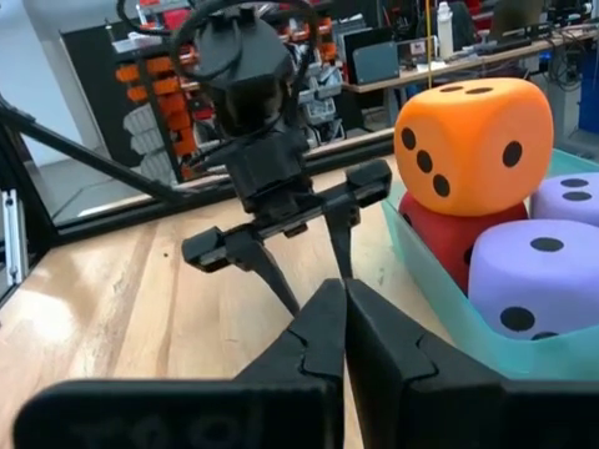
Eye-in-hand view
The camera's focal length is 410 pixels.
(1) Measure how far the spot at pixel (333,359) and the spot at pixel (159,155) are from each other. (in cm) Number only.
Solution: 276.4
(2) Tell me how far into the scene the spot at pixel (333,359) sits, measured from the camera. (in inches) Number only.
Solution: 2.5
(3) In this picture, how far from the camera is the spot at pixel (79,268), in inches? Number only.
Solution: 22.4
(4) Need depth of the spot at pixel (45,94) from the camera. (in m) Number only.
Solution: 4.544
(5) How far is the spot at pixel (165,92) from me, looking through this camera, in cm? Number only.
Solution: 244.2
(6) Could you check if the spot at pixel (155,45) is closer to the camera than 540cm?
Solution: yes
